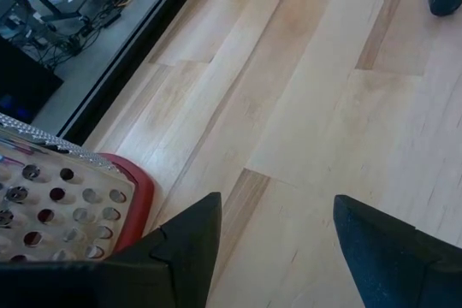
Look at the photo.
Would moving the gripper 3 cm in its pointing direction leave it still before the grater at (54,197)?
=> Yes.
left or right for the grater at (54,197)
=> Left.
